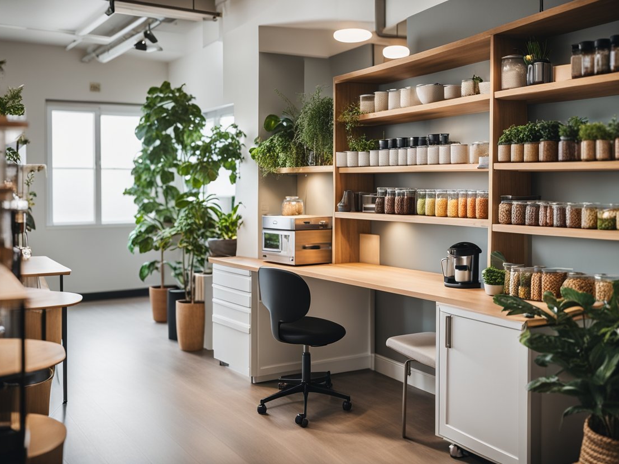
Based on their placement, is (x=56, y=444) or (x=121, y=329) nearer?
(x=56, y=444)

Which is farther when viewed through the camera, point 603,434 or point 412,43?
point 412,43

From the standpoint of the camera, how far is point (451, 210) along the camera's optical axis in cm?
388

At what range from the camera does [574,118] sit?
3.18 meters

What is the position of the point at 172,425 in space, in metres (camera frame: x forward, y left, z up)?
(3.92, 0.83, -1.18)

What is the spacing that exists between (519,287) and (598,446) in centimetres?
95

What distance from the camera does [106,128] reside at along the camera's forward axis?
833 centimetres

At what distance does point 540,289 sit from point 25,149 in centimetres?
652

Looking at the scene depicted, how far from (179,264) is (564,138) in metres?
5.42

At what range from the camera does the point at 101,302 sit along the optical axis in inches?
319

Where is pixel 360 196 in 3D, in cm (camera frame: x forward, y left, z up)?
(473, -37, 26)

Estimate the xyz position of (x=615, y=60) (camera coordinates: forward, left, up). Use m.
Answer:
(2.93, -1.38, 0.77)

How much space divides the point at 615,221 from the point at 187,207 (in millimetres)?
4002

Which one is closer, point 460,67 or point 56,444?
point 56,444

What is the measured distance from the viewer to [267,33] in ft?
17.0

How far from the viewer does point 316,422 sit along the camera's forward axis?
3.98m

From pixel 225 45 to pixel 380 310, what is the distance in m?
2.70

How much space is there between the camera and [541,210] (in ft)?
10.9

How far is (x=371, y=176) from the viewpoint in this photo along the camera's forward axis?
16.3 feet

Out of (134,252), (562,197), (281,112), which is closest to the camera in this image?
(562,197)

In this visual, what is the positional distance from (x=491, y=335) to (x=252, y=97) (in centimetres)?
307

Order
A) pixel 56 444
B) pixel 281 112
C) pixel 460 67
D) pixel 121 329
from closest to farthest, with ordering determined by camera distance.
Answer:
pixel 56 444 → pixel 460 67 → pixel 281 112 → pixel 121 329

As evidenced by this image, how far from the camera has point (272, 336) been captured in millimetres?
4893
